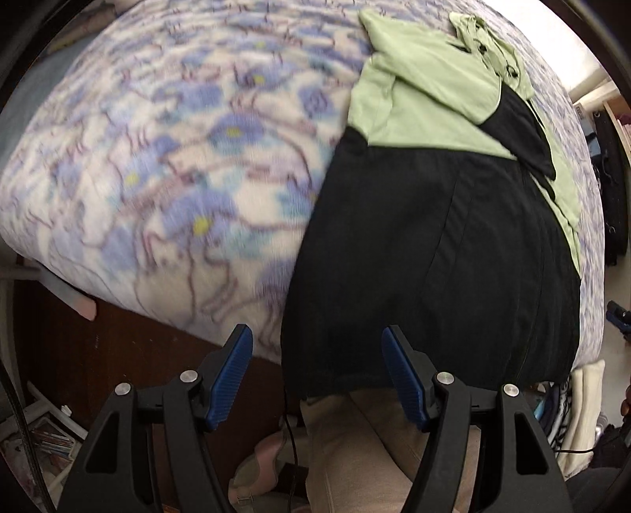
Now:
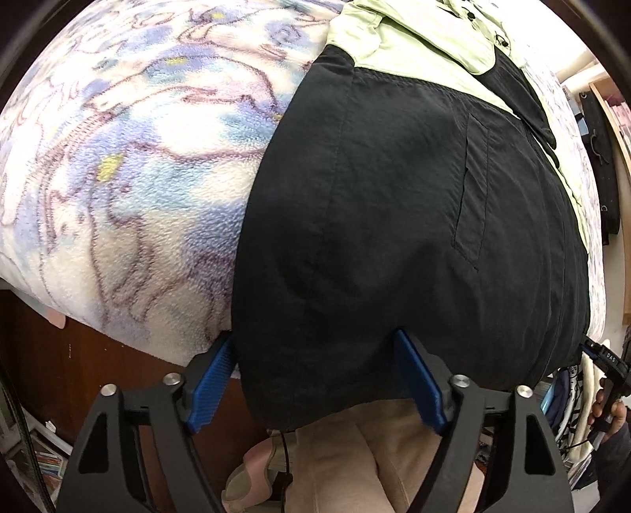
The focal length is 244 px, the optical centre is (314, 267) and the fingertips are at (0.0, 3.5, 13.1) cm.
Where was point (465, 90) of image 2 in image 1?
[462, 145]
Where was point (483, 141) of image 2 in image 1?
[468, 195]
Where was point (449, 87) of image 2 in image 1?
[445, 147]
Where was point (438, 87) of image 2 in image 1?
[434, 151]
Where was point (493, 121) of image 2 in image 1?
[483, 172]
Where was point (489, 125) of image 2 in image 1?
[478, 178]
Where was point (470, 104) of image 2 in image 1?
[463, 160]
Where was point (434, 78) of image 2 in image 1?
[433, 140]
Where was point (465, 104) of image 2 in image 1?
[458, 162]
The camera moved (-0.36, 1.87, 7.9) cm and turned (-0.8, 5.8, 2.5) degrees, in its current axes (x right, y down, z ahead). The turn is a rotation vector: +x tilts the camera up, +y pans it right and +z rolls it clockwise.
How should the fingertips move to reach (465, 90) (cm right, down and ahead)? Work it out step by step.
Same point in image 1: (462, 145)
Lens distortion: too large to triangulate
Depth ≈ 15.0 cm
Right of the camera ≈ 14.4 cm
Down from the camera ≈ -16.8 cm
Offset = (right, down, depth) - fingertips = (14.4, -16.8, 15.0) - (0.0, 3.5, 13.1) = (14.4, -20.3, 1.9) cm
Between the fingers? no
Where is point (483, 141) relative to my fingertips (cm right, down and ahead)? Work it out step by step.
Same point in image 1: (468, 195)
Lens distortion: too large to triangulate
Depth ≈ 13.6 cm
Right of the camera ≈ 13.2 cm
Down from the camera ≈ -9.8 cm
Offset = (right, down, depth) - fingertips = (13.2, -9.8, 13.6) - (0.0, 3.5, 13.1) = (13.2, -13.3, 0.5) cm
Between the fingers? no
